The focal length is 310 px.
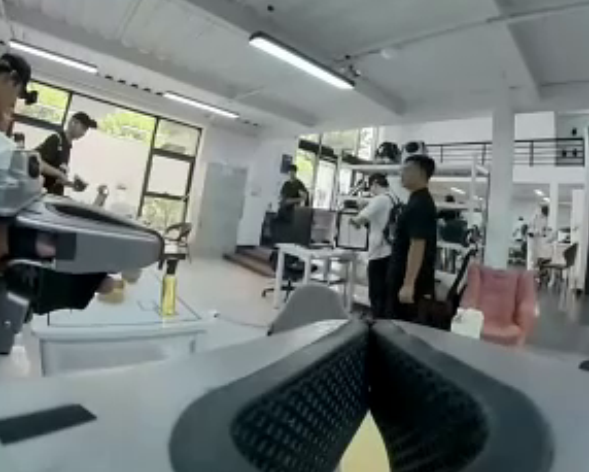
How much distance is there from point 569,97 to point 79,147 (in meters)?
7.540

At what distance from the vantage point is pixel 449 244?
118.40 inches

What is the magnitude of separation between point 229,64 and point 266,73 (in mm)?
514

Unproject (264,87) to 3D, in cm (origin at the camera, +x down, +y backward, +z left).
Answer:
(-219.1, -442.8, 52.0)

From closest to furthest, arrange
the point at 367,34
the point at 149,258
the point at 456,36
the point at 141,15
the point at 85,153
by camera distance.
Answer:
the point at 149,258 → the point at 456,36 → the point at 367,34 → the point at 141,15 → the point at 85,153

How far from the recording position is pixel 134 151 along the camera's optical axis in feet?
18.789

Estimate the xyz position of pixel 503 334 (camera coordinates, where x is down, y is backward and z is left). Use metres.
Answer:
(0.845, -2.098, -1.563)

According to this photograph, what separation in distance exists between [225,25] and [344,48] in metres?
1.228

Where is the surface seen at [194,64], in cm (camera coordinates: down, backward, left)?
(-230.2, -401.0, 149.5)

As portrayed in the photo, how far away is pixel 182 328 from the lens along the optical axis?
1128mm

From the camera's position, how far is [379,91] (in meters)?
3.683

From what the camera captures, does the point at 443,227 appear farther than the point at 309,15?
Yes

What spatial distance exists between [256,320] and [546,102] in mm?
3997

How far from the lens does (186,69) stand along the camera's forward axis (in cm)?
418.2

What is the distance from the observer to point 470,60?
2.435 meters

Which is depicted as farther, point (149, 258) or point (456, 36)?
point (456, 36)

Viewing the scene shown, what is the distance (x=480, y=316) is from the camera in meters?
1.223

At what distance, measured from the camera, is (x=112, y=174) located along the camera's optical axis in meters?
5.669

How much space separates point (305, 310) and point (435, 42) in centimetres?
253.5

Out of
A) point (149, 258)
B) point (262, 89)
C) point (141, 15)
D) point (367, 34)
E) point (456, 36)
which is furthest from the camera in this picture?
point (262, 89)

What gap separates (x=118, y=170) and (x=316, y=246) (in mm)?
4240

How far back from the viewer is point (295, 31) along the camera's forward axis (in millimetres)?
2720

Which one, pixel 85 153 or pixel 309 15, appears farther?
pixel 85 153
